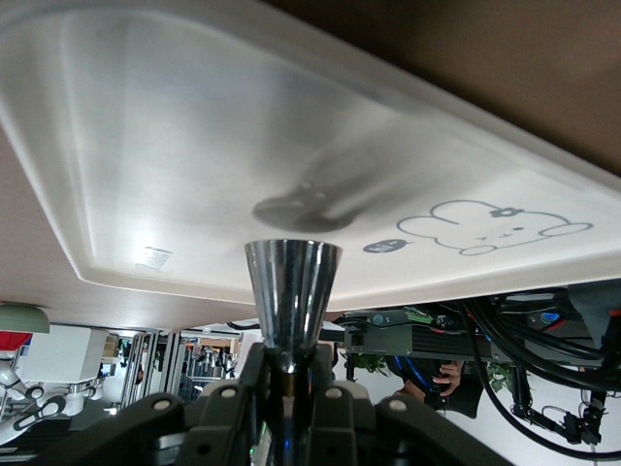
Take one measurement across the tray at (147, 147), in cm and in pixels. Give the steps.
Physical size: about 15.1 cm
Edge pixels: (16, 155), (571, 155)
Size in pixels = 571 - 16 = 555 px
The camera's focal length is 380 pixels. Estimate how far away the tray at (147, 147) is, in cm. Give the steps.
Distance = focal length * physical size / size in pixels = 380 * 15.1 / 555 = 10.3 cm
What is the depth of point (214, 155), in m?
0.11
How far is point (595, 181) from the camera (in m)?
0.10
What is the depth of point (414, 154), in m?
0.10
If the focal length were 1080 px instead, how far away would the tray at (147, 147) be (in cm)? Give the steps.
Distance = focal length * physical size / size in pixels = 1080 * 15.1 / 555 = 29.4 cm
